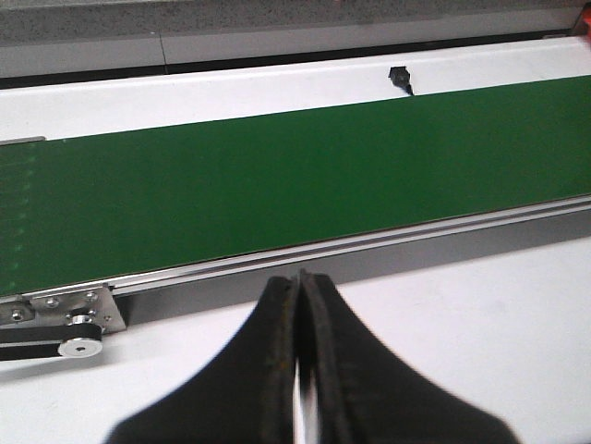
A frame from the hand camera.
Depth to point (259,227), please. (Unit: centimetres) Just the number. 34.2
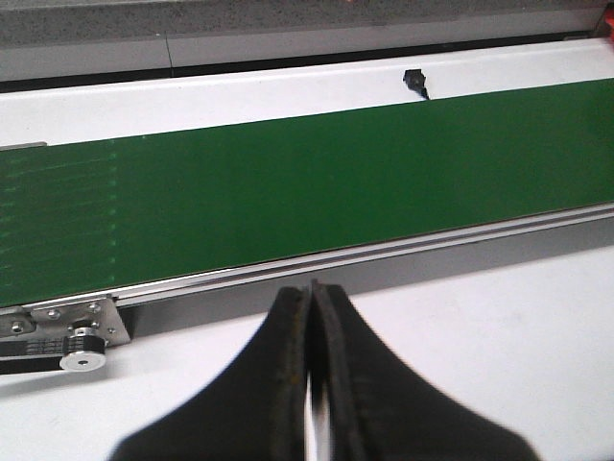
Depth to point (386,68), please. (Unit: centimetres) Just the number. 60.5
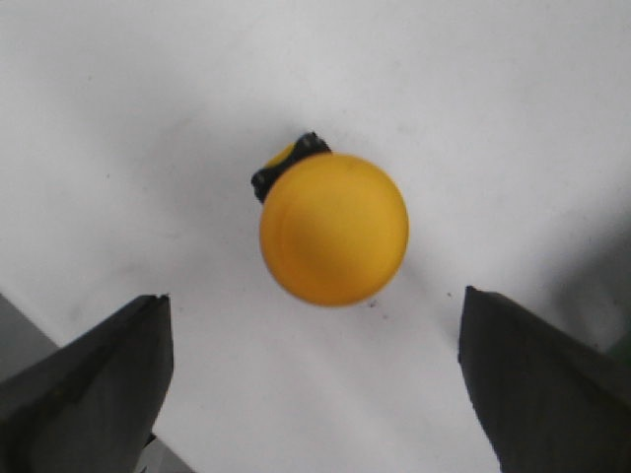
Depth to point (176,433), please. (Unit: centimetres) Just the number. 20.6
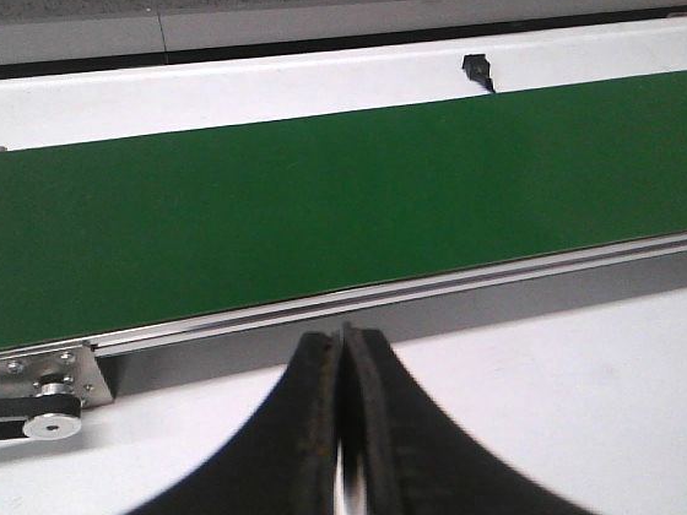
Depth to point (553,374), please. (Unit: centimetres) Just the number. 38.7
